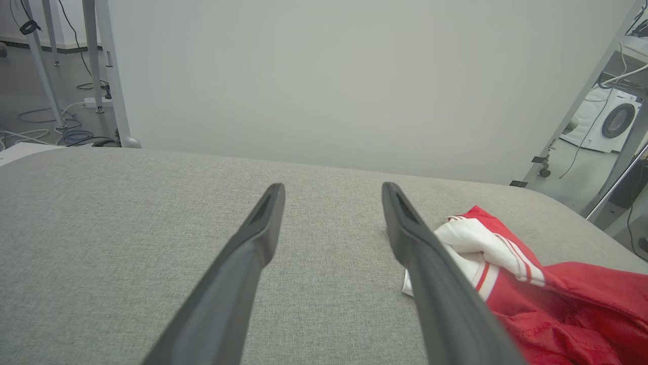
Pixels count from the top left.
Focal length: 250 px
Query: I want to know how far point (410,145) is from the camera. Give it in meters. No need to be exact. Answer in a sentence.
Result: Point (410,145) sits 0.70 m from the camera.
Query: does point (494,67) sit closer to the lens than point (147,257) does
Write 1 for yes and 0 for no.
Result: 0
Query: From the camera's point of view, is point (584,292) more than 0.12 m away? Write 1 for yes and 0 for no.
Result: 1
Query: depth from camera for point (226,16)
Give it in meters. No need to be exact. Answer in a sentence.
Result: Looking through the camera, point (226,16) is about 0.52 m away.
